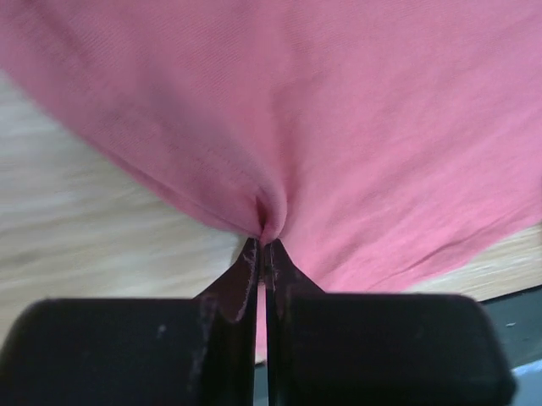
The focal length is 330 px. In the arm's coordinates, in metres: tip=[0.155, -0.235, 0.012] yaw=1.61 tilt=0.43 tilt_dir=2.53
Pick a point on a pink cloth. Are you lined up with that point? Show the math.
Pink cloth: at (364, 131)
Where the gripper would land: (261, 239)
Error right in the image ≈ 0.044 m
Error up in the image ≈ 0.048 m
Image right, in the arm's axes = (cos(yaw), sin(yaw)) = (cos(1.61), sin(1.61)) = (-0.039, 0.999)
Image up, in the arm's axes = (-sin(yaw), cos(yaw)) = (-0.999, -0.039)
Move = error right × image right + error up × image up = 0.044 × (-0.039, 0.999) + 0.048 × (-0.999, -0.039) = (-0.050, 0.042) m
New position = tip + move = (0.155, -0.235) + (-0.050, 0.042) = (0.105, -0.193) m
Distance to move = √((-0.050)² + 0.042²) = 0.065 m
Lined up (within 0.02 m)? 0.065 ≥ 0.02, so no
